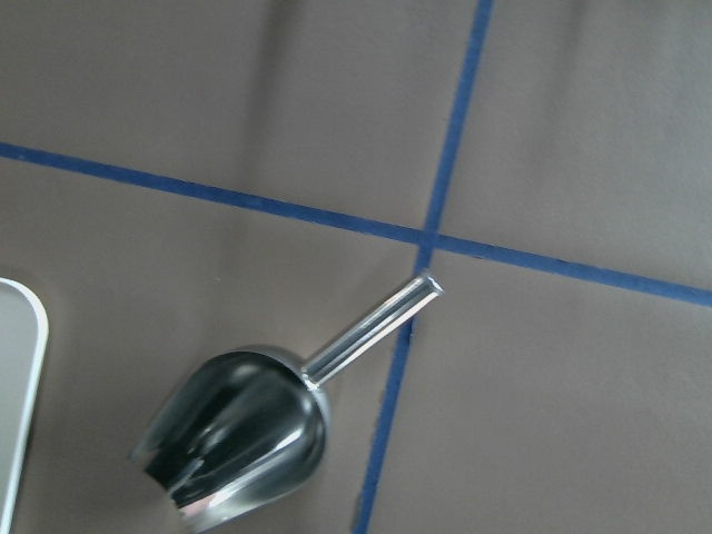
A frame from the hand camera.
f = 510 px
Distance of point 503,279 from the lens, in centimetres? Roughly 34.2 cm
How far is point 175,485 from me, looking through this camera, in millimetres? Roughly 339 mm
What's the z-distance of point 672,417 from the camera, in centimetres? Roughly 33.9 cm
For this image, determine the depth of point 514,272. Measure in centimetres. Roughly 34.2 cm
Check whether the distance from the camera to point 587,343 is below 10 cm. No
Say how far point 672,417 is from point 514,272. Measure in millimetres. Roughly 142 mm
